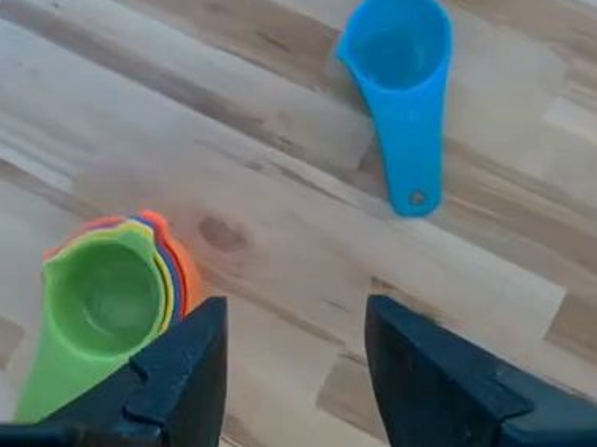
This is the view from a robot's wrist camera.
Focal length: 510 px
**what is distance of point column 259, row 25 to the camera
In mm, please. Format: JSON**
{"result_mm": 339}

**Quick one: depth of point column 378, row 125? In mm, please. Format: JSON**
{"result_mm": 306}

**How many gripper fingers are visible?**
Two gripper fingers are visible.

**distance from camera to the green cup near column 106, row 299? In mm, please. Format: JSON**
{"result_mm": 271}

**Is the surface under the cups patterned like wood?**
Yes, the surface has a wood-grain pattern.

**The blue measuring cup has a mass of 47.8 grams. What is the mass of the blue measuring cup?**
47.8 grams

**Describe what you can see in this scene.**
A blue measuring cup lies by itself near the top of a wood-patterned surface, while a nested stack of colourful cups with a green one on top sits at the left. Two dark gripper fingers reach in from the bottom edge.

